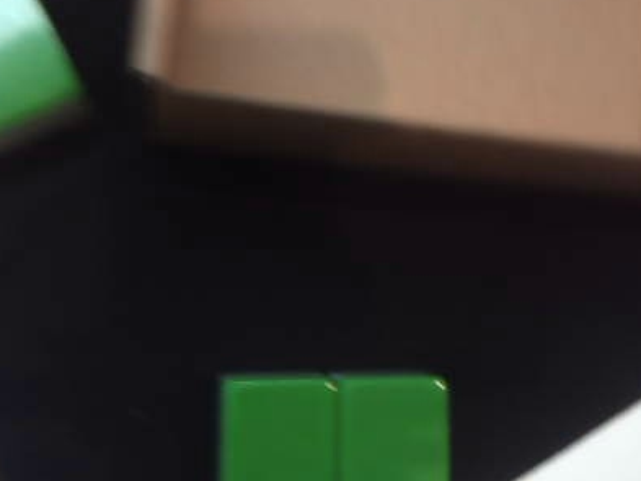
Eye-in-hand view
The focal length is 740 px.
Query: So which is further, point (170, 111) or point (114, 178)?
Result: point (114, 178)
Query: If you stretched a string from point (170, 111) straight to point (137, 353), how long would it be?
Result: around 7.5 cm
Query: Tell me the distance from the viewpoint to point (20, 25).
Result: around 20.5 cm
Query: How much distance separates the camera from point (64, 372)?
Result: around 21.8 cm
